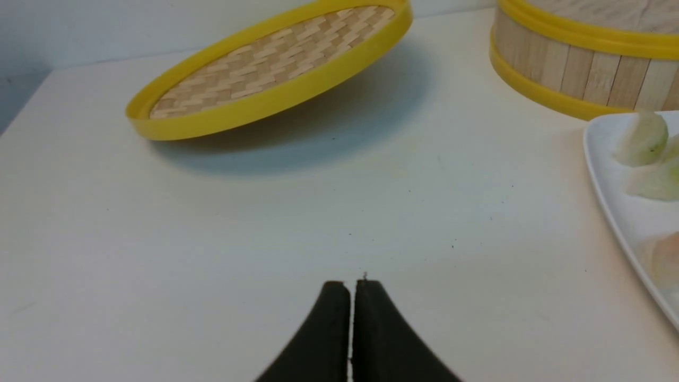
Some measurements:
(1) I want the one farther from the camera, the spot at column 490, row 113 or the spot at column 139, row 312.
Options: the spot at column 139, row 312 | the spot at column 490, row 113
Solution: the spot at column 490, row 113
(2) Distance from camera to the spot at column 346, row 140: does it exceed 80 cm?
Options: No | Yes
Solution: No
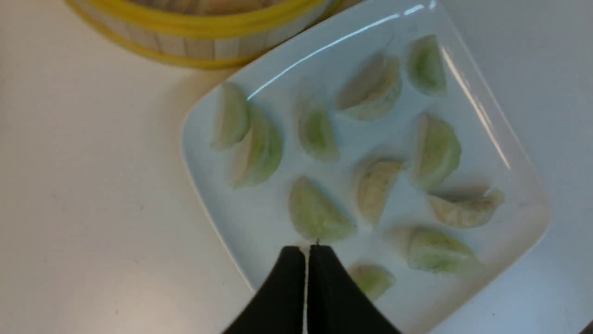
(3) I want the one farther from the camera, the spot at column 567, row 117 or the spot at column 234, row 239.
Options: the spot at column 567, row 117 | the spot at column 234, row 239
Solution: the spot at column 567, row 117
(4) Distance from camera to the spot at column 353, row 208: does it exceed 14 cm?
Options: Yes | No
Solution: Yes
